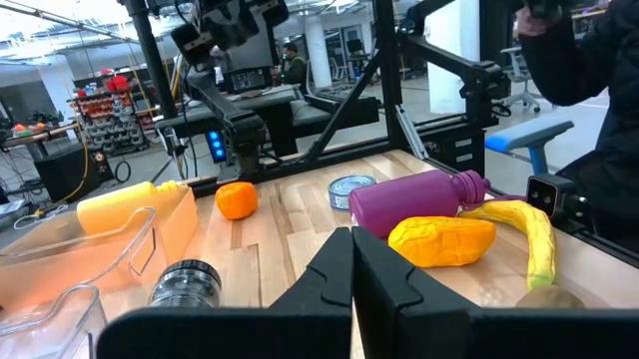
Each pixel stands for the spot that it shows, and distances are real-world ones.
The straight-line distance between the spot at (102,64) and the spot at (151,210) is 5.18 meters.
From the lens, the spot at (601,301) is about 0.28 meters away.
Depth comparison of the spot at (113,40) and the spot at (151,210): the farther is the spot at (113,40).
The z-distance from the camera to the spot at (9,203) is 3.51 meters.
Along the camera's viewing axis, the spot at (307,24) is 3.94 meters out.
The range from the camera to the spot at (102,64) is 4.43 meters.
